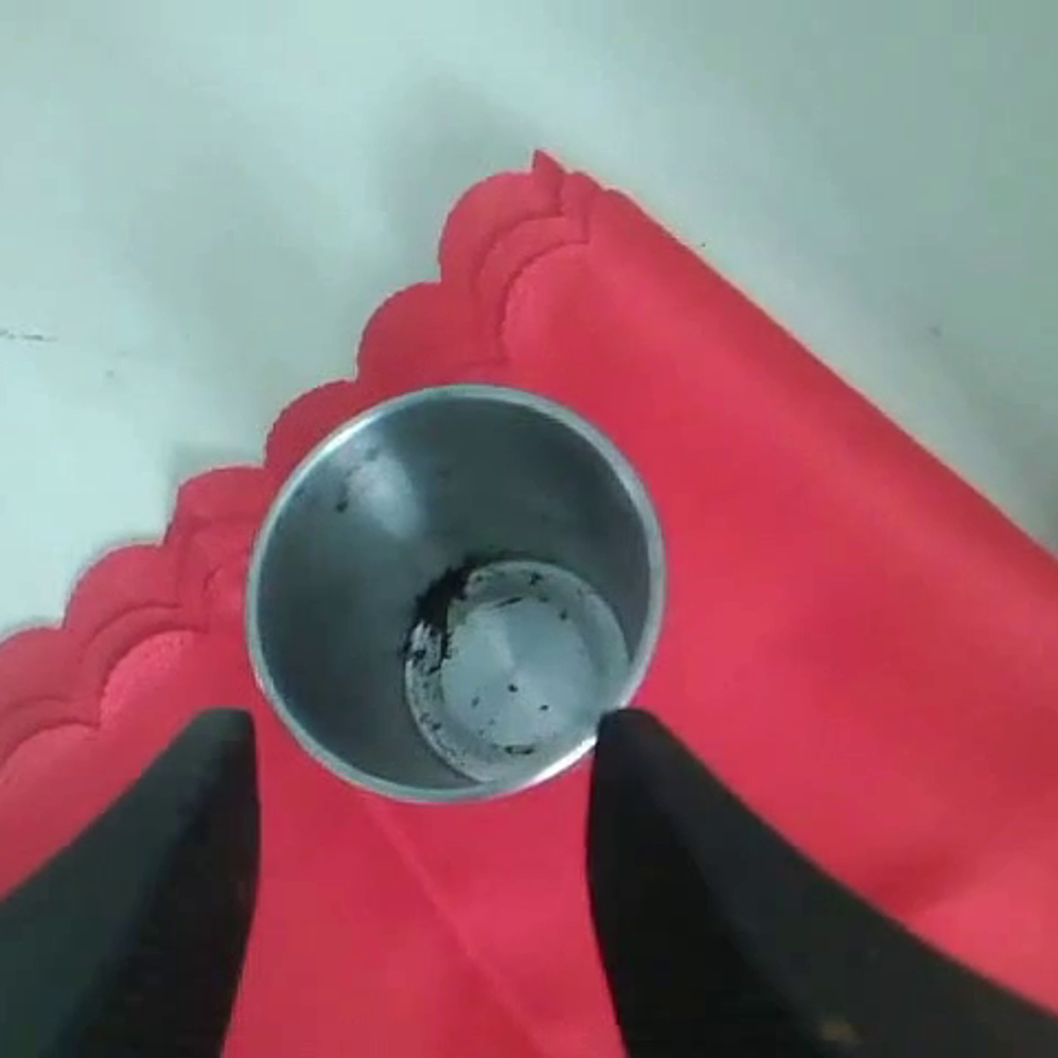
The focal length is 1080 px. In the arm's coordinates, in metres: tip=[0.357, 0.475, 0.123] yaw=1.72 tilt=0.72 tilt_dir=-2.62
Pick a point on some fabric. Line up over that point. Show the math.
Fabric: at (895, 677)
Where the gripper would land: (535, 805)
Offset right in the picture ≈ 0.065 m
Offset up in the picture ≈ 0.029 m
Picture right, in the arm's axes = (cos(yaw), sin(yaw)) = (cos(1.72), sin(1.72)) = (-0.149, 0.989)
Picture up, in the arm's axes = (-sin(yaw), cos(yaw)) = (-0.989, -0.149)
Move = offset right × picture right + offset up × picture up = 0.065 × (-0.149, 0.989) + 0.029 × (-0.989, -0.149) = (-0.038, 0.060) m
Target = tip + move = (0.357, 0.475) + (-0.038, 0.060) = (0.319, 0.535) m
Distance to move = √((-0.038)² + 0.060²) = 0.071 m
Lined up before moving (within 0.02 m)? 0.071 ≥ 0.02, so no
